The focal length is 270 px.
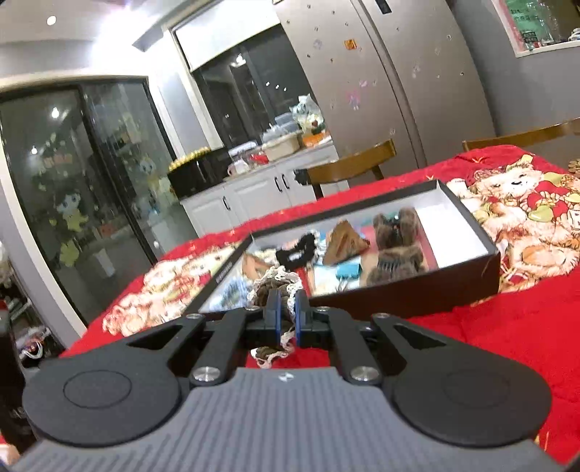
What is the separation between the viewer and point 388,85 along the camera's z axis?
116.3 centimetres

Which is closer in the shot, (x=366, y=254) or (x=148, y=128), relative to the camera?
(x=366, y=254)

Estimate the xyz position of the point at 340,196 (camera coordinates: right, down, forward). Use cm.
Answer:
(11.6, -7.4, 58.3)

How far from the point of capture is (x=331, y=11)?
1051mm

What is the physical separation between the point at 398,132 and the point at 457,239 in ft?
3.895

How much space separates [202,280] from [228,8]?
2.482 meters

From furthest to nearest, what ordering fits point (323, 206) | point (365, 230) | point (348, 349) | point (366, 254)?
1. point (323, 206)
2. point (365, 230)
3. point (366, 254)
4. point (348, 349)

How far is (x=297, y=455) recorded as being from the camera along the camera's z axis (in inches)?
1.31

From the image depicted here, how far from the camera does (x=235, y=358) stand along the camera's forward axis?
6.7cm

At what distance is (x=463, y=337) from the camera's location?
159 millimetres

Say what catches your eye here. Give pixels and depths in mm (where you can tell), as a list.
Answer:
- box (399, 301): 196 mm
- brown fuzzy clip (395, 240): 296 mm
- scrunchie (276, 285)

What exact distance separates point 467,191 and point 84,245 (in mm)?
1911

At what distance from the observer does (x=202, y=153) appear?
2.077 m

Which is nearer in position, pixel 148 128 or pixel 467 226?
pixel 467 226

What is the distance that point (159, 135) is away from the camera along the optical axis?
227.7 centimetres

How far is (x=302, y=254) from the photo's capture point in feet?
1.137

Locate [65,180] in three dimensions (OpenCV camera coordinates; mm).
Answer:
(-1458, -326, 1305)

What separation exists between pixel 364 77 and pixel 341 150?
41.5 centimetres
